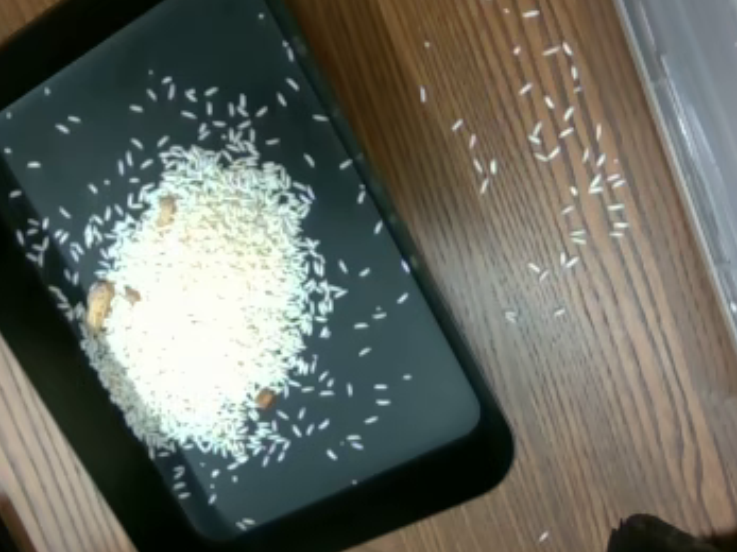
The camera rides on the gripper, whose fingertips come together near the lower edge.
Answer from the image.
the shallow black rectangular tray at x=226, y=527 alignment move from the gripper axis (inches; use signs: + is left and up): (1.2, -7.9)
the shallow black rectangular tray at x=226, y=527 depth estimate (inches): 14.6
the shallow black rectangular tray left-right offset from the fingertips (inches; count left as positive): 1.2
